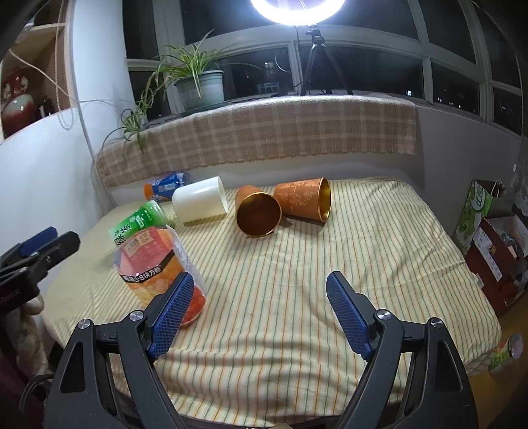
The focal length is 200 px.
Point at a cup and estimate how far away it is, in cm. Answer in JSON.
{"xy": [259, 212], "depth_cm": 33.1}
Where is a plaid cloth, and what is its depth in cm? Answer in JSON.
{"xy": [290, 127], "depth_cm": 40.6}
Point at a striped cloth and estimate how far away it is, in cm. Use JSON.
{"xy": [266, 356], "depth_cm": 16.8}
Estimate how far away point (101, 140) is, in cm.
51.9
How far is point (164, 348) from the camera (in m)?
0.066
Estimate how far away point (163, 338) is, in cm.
6.8
